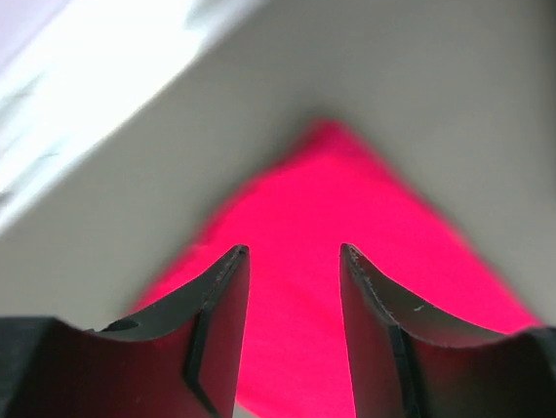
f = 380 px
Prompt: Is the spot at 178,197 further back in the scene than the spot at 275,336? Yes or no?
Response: No

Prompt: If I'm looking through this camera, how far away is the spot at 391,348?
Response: Relative to the camera, the spot at 391,348 sits at a depth of 6.8 centimeters.

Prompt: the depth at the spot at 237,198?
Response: The distance between the lens and the spot at 237,198 is 25.2 centimeters.

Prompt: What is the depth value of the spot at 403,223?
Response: The spot at 403,223 sits 26.8 centimeters from the camera.

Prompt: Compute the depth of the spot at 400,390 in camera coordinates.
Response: The z-distance from the camera to the spot at 400,390 is 6.3 centimeters.

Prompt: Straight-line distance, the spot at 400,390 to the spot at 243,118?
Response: The vector from the spot at 400,390 to the spot at 243,118 has a length of 19.6 centimeters.

